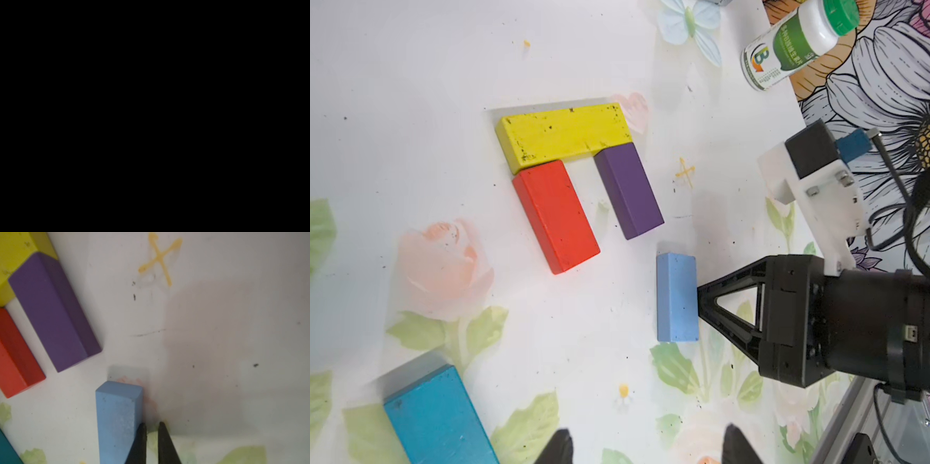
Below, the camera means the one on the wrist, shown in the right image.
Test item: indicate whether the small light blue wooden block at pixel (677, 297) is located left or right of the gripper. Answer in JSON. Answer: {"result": "right"}
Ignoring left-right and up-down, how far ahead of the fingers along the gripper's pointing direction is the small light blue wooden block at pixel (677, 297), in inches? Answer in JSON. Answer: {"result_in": 6.2}
